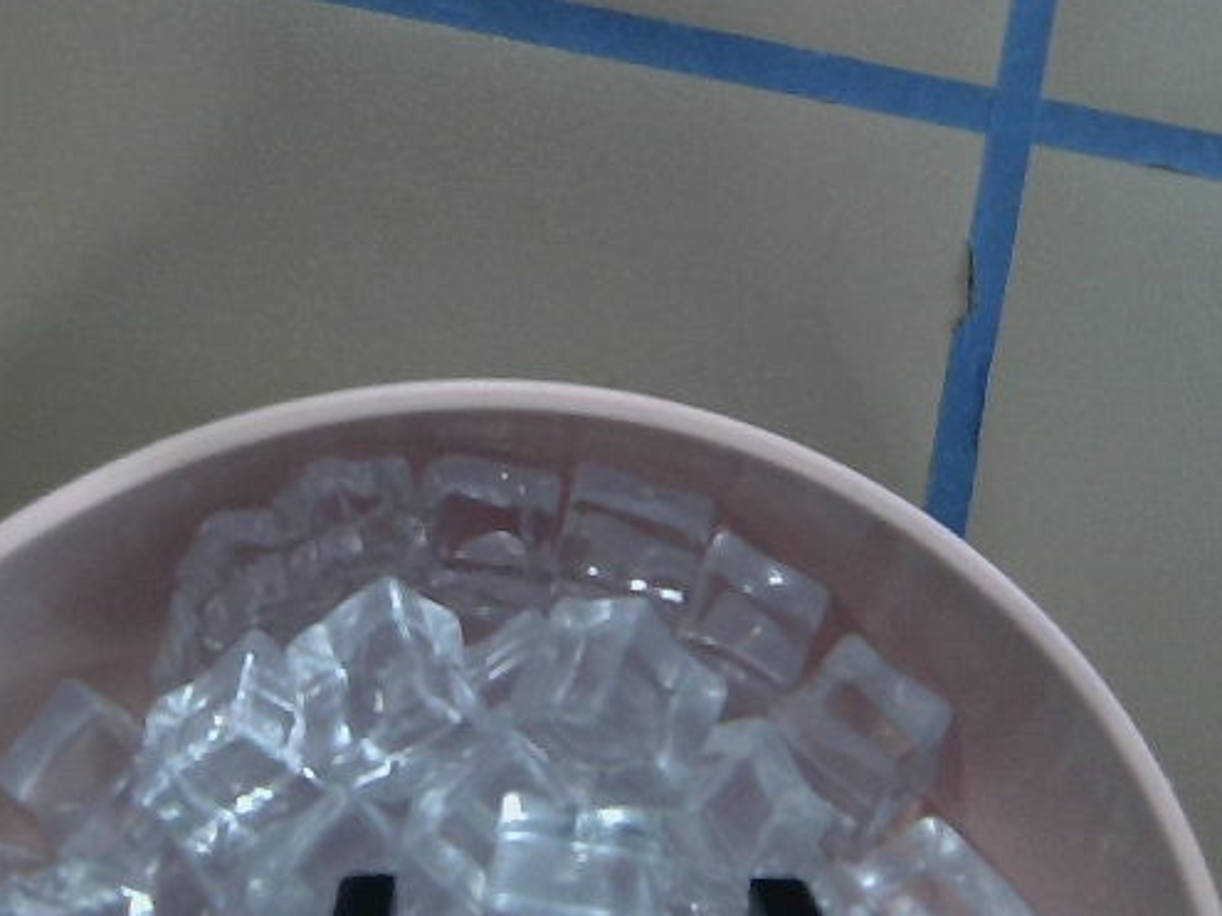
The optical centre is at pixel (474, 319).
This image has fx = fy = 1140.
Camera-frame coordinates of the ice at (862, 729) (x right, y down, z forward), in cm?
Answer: (6.2, 6.6, 18.3)
